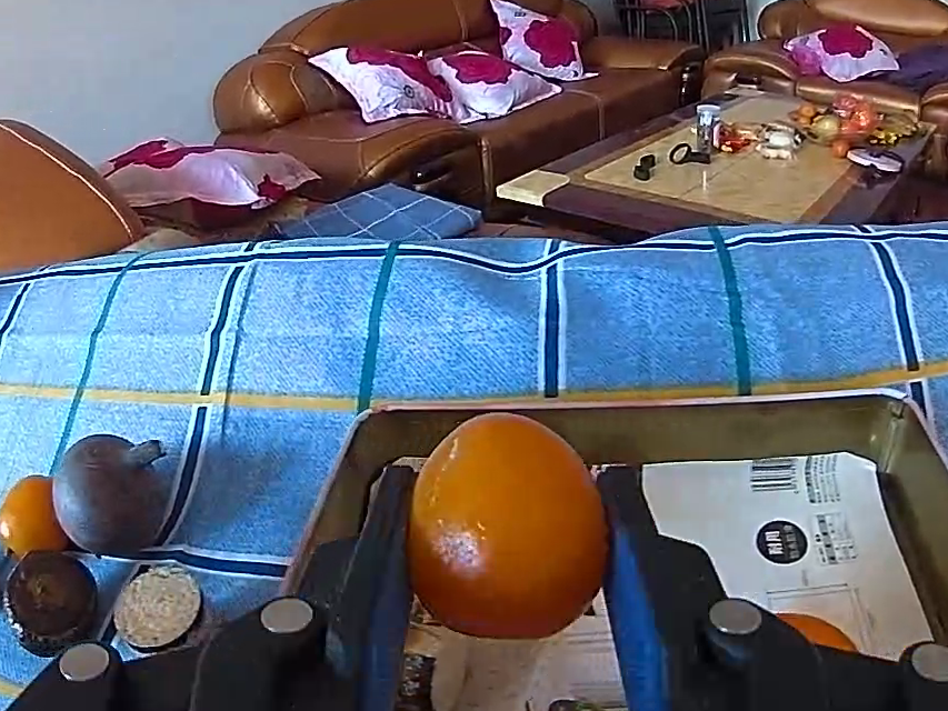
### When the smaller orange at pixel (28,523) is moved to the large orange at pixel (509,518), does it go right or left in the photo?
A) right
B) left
A

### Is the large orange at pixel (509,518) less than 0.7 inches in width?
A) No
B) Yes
A

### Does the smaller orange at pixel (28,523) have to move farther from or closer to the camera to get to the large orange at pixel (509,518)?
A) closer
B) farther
A

